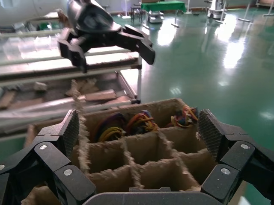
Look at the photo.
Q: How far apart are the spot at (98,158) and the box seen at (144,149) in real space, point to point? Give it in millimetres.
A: 111 millimetres
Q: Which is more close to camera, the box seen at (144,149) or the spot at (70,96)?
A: the box seen at (144,149)
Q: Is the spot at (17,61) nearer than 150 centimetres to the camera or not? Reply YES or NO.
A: YES
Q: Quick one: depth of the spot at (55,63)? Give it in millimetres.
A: 1105 millimetres
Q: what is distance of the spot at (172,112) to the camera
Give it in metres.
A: 0.543 metres
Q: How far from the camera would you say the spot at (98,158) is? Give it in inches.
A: 16.7 inches
